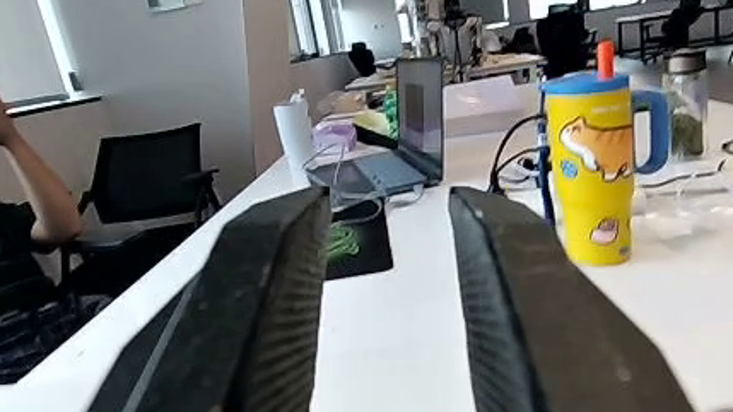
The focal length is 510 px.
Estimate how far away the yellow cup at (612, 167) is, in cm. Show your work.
Physical span ≈ 19.8 cm
Opposite edges: (603, 80), (622, 262)
Span in the image = √((622 − 603)² + (262 − 80)²) = 183 px
Depth = focal length × physical span ÷ span in the image = 510 × 19.8 ÷ 183 = 55.2 cm
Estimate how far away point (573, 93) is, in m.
0.533
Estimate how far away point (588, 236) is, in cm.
56.5
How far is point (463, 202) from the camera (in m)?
0.086
